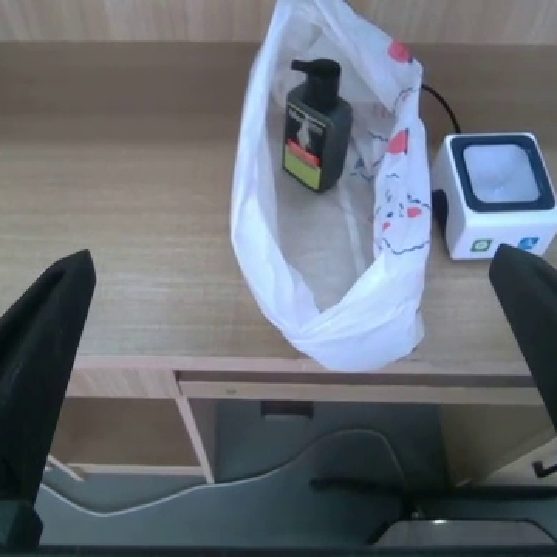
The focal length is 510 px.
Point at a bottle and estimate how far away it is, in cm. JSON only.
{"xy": [321, 113], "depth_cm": 46.0}
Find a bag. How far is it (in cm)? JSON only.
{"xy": [330, 248], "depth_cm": 49.6}
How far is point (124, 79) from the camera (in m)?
0.636
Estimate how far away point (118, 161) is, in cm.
56.0
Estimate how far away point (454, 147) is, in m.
0.479
